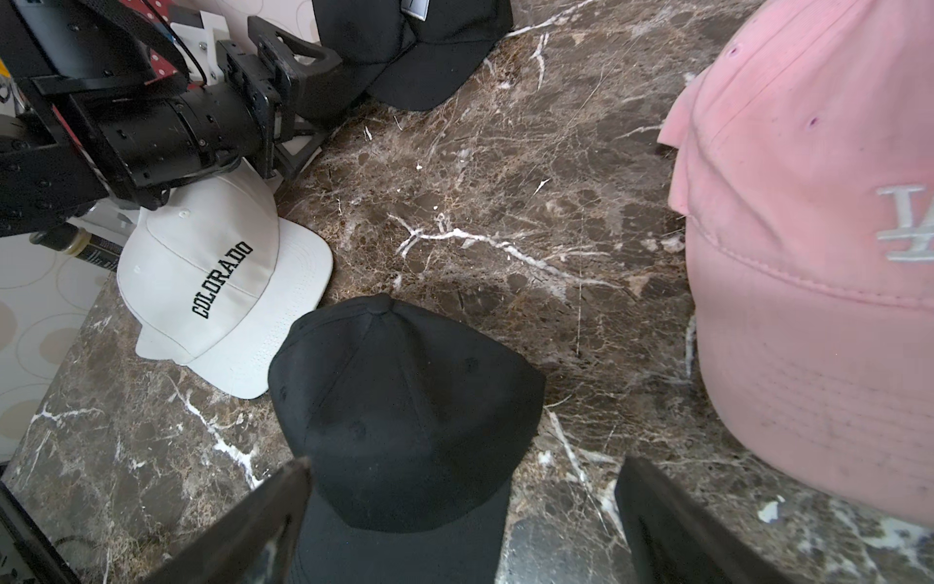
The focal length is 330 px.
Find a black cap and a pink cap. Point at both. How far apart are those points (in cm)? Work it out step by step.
Black cap: at (406, 402), depth ≈ 17.1 cm
Pink cap: at (799, 128), depth ≈ 15.7 cm
Difference across the image ≈ 23.0 cm
Depth difference = 17.1 − 15.7 = 1.4 cm
Straight-line distance = √(difference across the image² + depth difference²) = √(23.0² + 1.4²) = 23.0 cm
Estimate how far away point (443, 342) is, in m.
0.194
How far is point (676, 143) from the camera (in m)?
0.236
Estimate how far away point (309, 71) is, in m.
0.287
